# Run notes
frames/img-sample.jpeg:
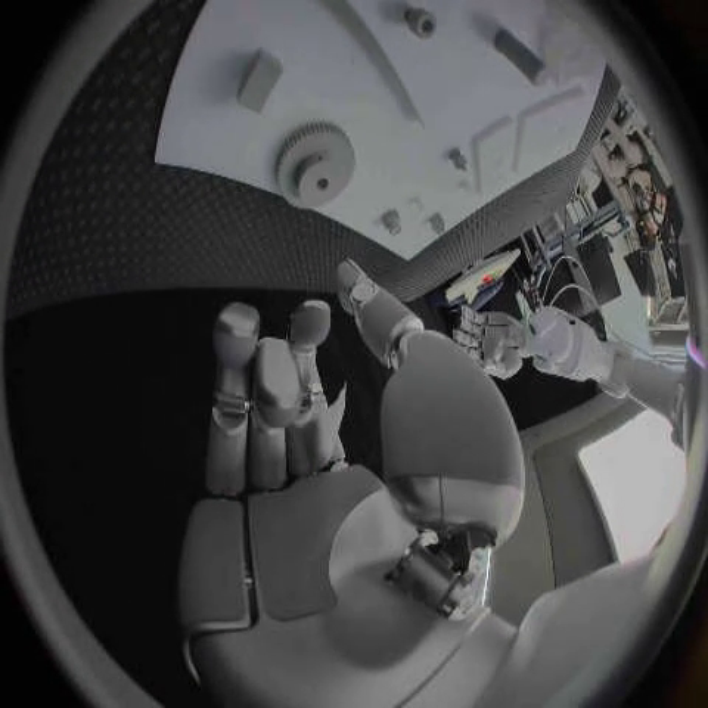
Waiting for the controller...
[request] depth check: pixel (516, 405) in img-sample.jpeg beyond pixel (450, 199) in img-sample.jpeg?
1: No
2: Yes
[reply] 2: Yes
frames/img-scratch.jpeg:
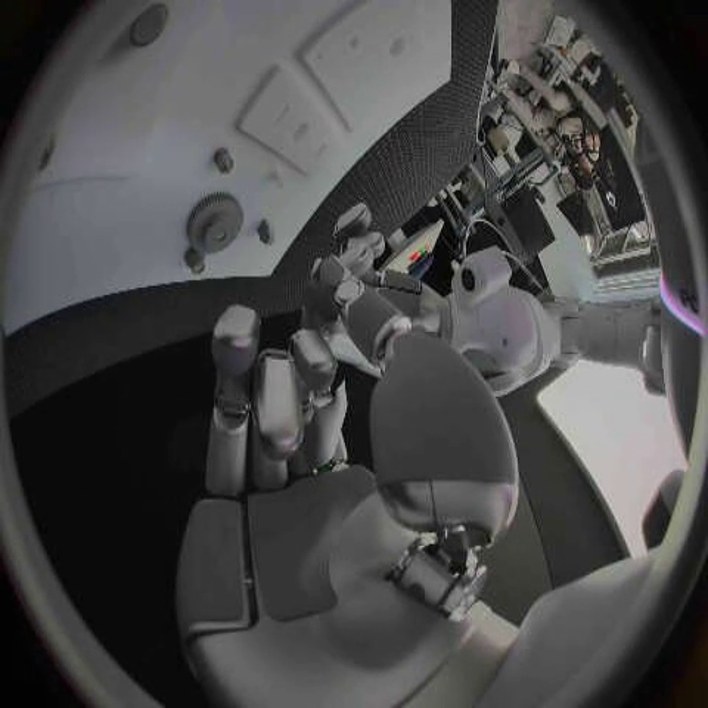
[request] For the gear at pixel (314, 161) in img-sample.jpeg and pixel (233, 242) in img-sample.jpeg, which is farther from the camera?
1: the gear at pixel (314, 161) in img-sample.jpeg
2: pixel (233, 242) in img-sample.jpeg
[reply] 2: pixel (233, 242) in img-sample.jpeg
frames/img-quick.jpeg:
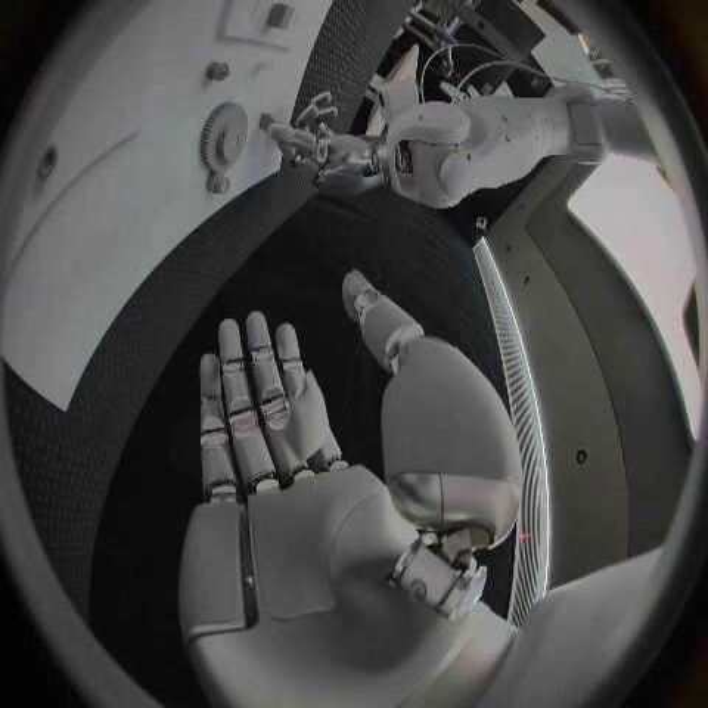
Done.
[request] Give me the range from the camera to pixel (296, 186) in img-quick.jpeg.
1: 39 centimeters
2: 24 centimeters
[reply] 1: 39 centimeters
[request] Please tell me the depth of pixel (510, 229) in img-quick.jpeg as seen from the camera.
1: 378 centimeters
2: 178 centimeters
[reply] 2: 178 centimeters
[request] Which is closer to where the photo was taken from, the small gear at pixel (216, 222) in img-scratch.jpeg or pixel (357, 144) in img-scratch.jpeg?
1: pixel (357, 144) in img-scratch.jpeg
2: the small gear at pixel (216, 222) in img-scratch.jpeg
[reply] 2: the small gear at pixel (216, 222) in img-scratch.jpeg
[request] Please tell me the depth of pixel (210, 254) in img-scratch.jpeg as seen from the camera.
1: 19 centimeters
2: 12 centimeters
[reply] 1: 19 centimeters
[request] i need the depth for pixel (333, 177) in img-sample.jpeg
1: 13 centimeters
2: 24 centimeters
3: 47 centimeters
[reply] 1: 13 centimeters
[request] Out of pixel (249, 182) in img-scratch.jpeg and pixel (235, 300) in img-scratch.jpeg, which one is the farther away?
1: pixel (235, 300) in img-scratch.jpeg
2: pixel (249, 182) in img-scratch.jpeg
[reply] 1: pixel (235, 300) in img-scratch.jpeg
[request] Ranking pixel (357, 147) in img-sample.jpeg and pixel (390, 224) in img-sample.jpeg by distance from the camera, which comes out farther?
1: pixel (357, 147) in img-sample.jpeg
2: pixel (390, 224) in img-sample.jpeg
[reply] 2: pixel (390, 224) in img-sample.jpeg
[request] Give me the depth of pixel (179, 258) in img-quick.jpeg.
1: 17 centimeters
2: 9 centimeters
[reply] 1: 17 centimeters
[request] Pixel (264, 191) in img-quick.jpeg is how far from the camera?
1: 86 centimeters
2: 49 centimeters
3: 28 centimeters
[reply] 3: 28 centimeters
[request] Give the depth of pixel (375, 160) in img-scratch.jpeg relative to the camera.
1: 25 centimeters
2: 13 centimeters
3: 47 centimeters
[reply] 1: 25 centimeters
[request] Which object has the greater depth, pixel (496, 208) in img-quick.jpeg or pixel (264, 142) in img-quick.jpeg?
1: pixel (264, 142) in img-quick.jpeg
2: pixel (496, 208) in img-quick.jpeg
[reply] 2: pixel (496, 208) in img-quick.jpeg
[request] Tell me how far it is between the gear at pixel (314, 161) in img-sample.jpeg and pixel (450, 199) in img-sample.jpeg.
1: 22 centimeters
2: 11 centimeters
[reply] 1: 22 centimeters
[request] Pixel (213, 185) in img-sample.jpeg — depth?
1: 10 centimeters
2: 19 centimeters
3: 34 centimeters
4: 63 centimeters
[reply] 1: 10 centimeters
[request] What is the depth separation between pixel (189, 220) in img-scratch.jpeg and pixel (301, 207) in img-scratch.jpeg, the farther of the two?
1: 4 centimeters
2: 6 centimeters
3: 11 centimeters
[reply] 3: 11 centimeters
